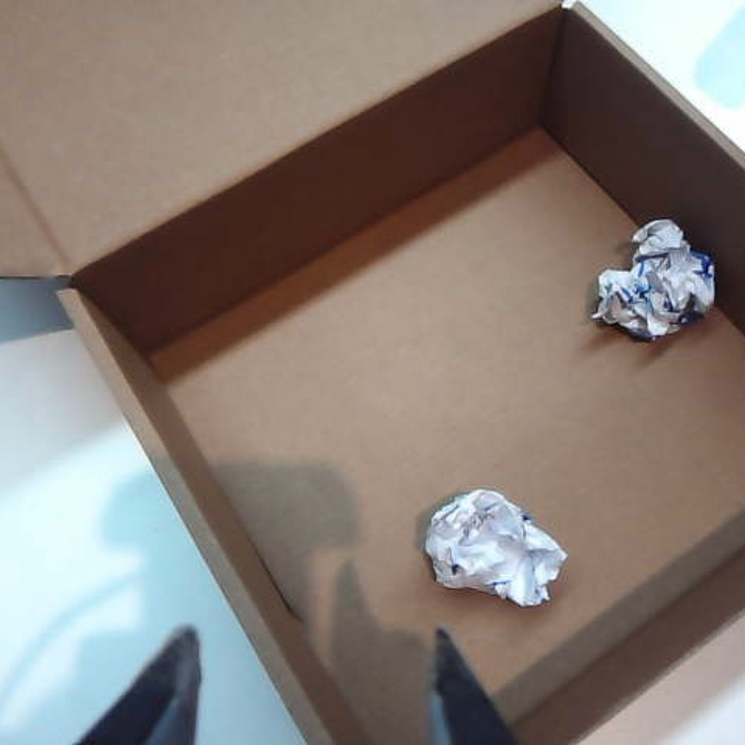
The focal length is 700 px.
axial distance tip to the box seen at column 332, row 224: 0.20 metres
